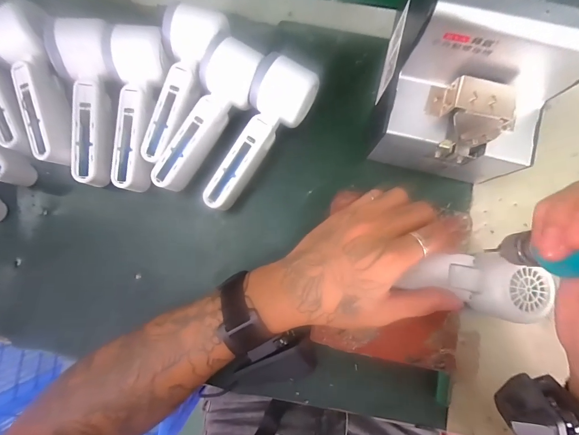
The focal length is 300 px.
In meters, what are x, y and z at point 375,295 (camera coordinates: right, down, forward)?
(0.064, 0.058, 0.222)

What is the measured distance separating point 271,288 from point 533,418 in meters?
0.187

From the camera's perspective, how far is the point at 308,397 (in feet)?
0.998

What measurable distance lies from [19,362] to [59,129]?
2.338 feet

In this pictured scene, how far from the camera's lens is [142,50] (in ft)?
0.966

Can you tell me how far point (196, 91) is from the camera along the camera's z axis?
12.45 inches

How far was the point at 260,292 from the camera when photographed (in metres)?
0.245

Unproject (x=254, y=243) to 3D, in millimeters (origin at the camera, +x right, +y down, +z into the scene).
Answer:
(-39, 29, 339)

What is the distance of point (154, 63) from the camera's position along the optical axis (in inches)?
11.97

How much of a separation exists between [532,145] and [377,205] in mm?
137

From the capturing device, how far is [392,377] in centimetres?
29.9

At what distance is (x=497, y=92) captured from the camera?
229mm

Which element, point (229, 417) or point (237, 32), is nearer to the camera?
point (237, 32)

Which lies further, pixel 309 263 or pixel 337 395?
pixel 337 395

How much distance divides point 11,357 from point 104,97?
2.388ft

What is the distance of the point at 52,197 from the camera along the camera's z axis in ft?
1.089

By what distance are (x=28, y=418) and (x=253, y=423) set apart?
261 mm

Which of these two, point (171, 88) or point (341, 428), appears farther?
point (341, 428)

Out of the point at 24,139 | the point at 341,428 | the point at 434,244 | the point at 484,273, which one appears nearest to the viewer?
the point at 434,244

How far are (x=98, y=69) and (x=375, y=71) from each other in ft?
0.994

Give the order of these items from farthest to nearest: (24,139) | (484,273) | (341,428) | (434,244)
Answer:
(341,428) → (24,139) → (484,273) → (434,244)

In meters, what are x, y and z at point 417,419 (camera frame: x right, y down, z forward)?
(0.126, 0.199, 0.296)

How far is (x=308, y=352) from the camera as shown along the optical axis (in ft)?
0.852
